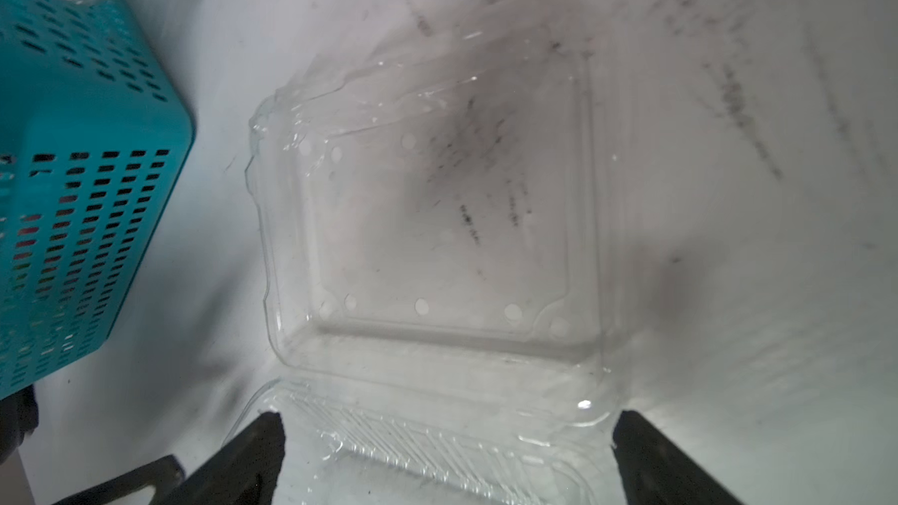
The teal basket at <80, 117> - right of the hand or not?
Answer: no
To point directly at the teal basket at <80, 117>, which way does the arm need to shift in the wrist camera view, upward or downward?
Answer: up
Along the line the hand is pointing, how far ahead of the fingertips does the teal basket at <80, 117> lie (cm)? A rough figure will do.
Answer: 12
